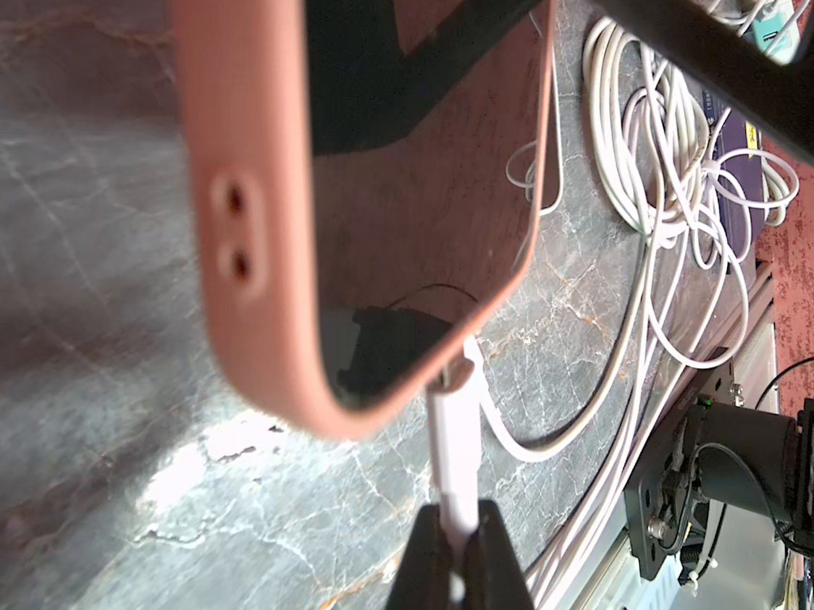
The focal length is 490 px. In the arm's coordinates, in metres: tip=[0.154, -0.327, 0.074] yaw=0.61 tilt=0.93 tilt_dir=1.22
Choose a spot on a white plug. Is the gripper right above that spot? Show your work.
White plug: at (454, 456)
Where the gripper would land: (289, 439)
Gap right in the picture ≈ -0.013 m, after correcting for the viewing angle (in raw pixels, the point is right of the landing spot)
Gap up in the picture ≈ 0.019 m, after correcting for the viewing angle (in raw pixels, the point is below the landing spot)
Picture right, in the arm's axes = (cos(yaw), sin(yaw)) = (cos(0.61), sin(0.61)) = (0.820, 0.573)
Picture up, in the arm's axes = (-sin(yaw), cos(yaw)) = (-0.573, 0.820)
Move = gap right · picture right + gap up · picture up = -0.013 · (0.820, 0.573) + 0.019 · (-0.573, 0.820) = (-0.022, 0.008) m
Goal = tip + move = (0.154, -0.327) + (-0.022, 0.008) = (0.132, -0.319) m
Length of the move = √((-0.022)² + 0.008²) = 0.023 m
Lined up (within 0.02 m)? 0.023 ≥ 0.02, so no
